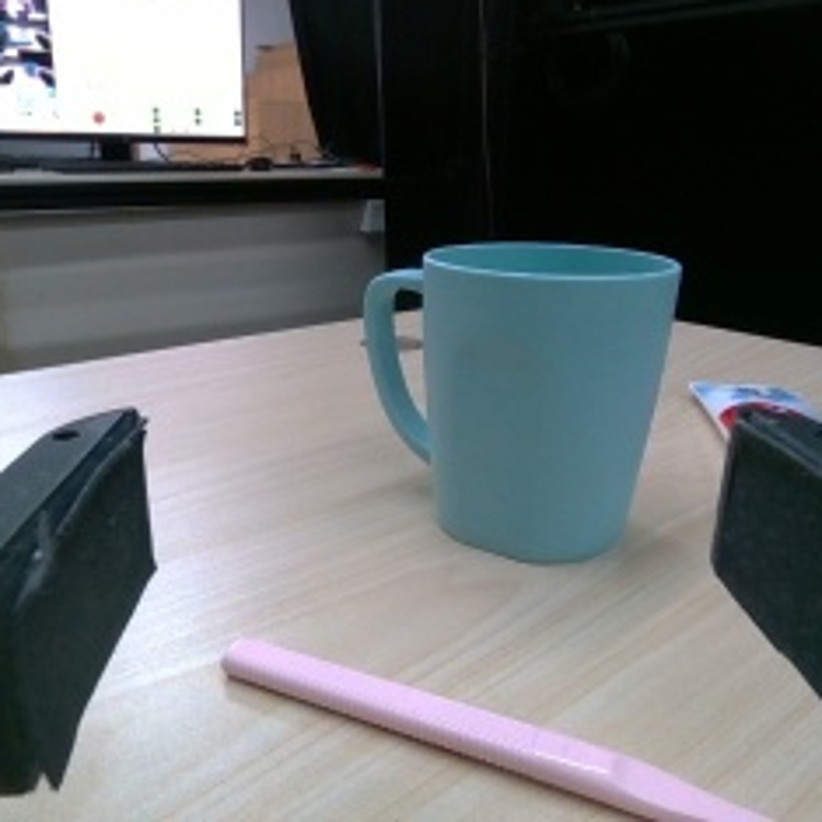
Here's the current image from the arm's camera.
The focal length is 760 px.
Judging by the image, how wide do you think the teal cup is (centimeters)?
It measures about 10.9 centimetres.
Who is nearer to the camera, the teal cup or the pink toothbrush?
The pink toothbrush sits closer.
